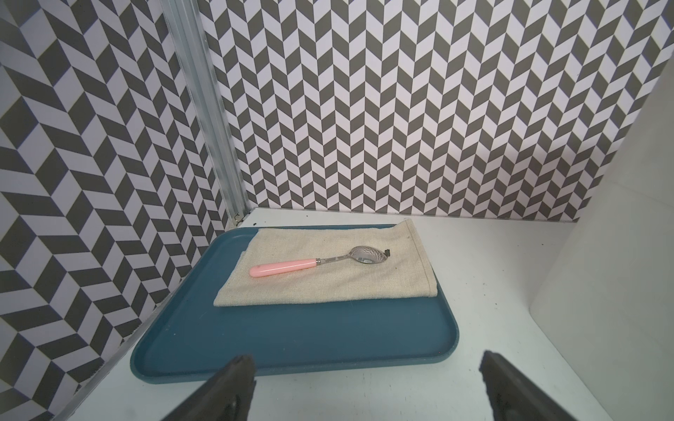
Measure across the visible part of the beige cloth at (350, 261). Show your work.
True size ≈ 26.5 cm
Edges: (234, 268), (427, 257)
Size in the image = √((427 − 234)² + (268 − 257)²) = 193 px
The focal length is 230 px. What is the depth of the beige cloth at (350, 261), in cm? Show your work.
Depth = focal length × true size / size in the image = 230 × 26.5 / 193 = 31.6 cm
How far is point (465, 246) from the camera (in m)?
0.39
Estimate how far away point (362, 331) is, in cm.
25.2
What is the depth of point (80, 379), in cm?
24.9
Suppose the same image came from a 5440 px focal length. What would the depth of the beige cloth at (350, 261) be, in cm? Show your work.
Depth = focal length × true size / size in the image = 5440 × 26.5 / 193 = 746.9 cm
